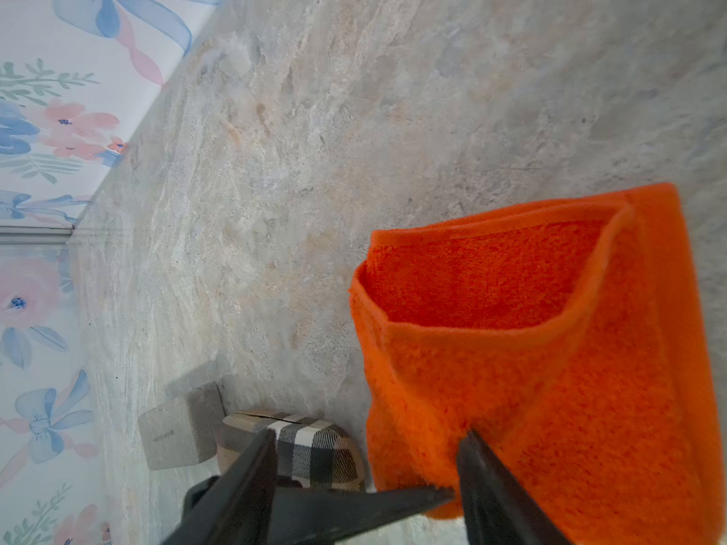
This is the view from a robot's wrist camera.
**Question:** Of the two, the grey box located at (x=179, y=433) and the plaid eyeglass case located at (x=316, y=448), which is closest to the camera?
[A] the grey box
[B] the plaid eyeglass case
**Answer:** B

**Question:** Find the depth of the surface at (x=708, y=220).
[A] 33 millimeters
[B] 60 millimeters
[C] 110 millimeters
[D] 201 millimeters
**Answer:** C

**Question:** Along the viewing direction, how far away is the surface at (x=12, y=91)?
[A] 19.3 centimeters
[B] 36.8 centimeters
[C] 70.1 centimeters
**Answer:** B

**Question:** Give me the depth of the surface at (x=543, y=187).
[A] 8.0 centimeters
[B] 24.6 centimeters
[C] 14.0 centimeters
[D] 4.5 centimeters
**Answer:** C

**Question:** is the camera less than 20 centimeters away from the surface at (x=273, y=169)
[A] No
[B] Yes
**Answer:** A

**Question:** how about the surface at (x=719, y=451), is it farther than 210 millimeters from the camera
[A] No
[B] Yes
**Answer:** A

